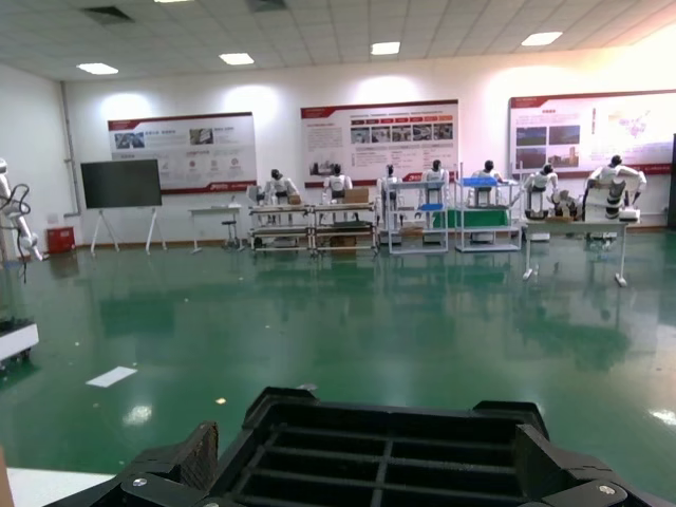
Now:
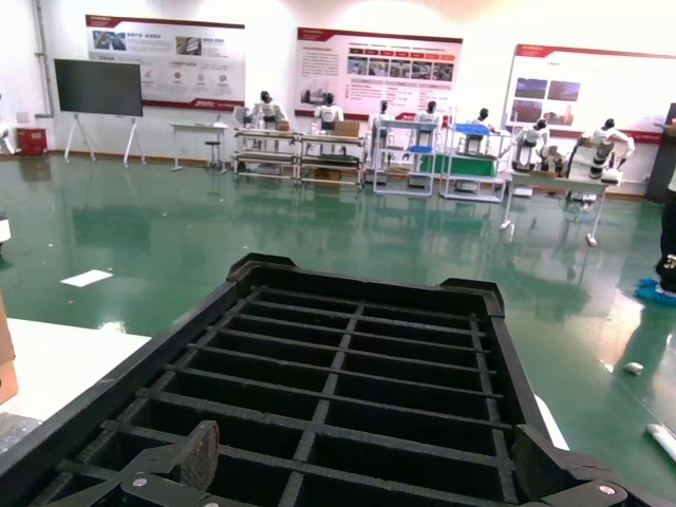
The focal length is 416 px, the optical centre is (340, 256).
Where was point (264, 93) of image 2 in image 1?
[274, 171]
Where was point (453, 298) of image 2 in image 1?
[490, 424]
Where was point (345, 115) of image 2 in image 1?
[354, 182]
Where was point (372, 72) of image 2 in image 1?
[375, 139]
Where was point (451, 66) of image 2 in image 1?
[450, 125]
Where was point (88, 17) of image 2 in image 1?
[110, 123]
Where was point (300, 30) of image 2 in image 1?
[303, 110]
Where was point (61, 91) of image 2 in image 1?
[87, 191]
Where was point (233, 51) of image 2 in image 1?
[243, 136]
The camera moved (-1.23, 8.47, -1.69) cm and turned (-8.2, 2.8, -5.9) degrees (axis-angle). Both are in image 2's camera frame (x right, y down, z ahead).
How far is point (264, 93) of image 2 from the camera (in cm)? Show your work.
Same point in image 1: (274, 171)
Lens distortion: small
Without the rotation = (274, 171) rotated by (8.2, -2.8, 5.9) degrees = (262, 98)
Shift in y = 98 - 93 = 5 px, too small to triangulate
Depth by eye ≈ 644.1 cm
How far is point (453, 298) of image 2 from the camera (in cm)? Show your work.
Same point in image 1: (490, 424)
Lens distortion: small
Without the rotation = (490, 424) rotated by (8.2, -2.8, 5.9) degrees = (447, 369)
Shift in y = 369 - 298 = 71 px
Pixels from centre = 369 - 256 = 113 px
Depth = (focal length * move down - pixels from centre * move ahead) / shift = (416 * 8.47 - 113 * (-1.69)) / 71 = (3523.52 - (-190.97)) / 71 = 3714.49 / 71 = 52.3 cm
